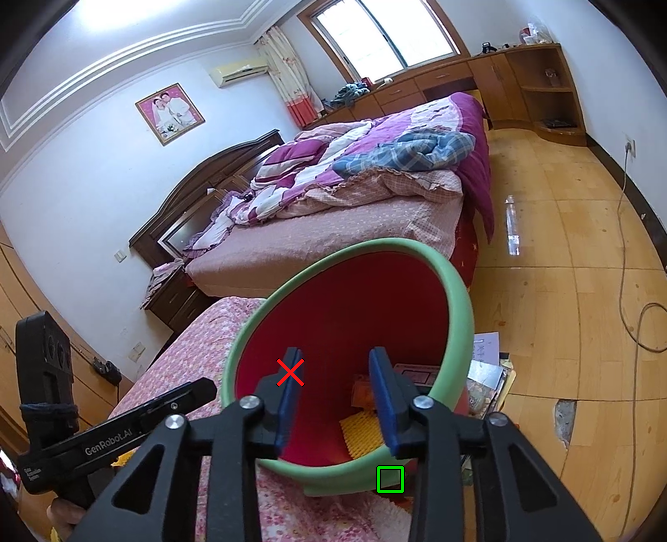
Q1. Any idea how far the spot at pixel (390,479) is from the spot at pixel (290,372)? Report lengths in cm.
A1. 10.6 centimetres

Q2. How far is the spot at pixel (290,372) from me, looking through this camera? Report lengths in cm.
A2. 10.0 centimetres

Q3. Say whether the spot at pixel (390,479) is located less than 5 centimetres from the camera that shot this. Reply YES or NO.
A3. NO

